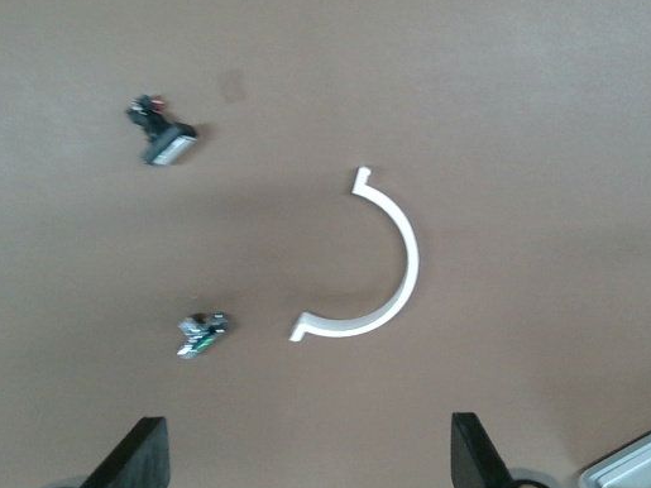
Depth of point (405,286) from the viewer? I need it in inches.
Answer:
Roughly 19.5 in.
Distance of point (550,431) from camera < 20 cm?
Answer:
no
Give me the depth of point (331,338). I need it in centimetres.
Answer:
Maybe 53.3 cm.
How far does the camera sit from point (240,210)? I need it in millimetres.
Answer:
Somewhere near 506 mm.
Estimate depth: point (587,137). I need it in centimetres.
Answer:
Roughly 45.6 cm.
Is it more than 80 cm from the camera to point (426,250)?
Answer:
no
